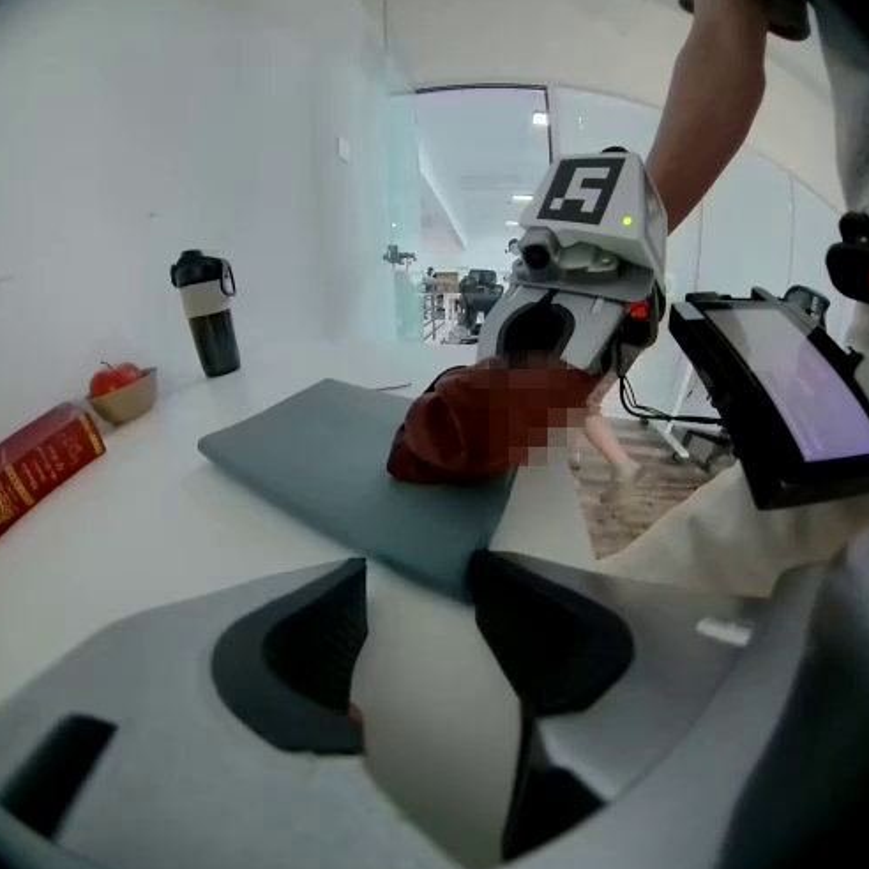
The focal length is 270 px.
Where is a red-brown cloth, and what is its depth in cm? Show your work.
Location: (477, 423)
Opposite edges: (476, 364), (505, 468)
Size in pixels = √((505 − 476)² + (468 − 364)²) = 108 px
Actual size ≈ 5.5 cm
Distance = focal length × actual size / size in pixels = 270 × 5.5 / 108 = 13.8 cm
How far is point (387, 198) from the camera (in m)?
1.038
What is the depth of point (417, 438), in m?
0.141
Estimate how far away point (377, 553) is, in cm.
12.7
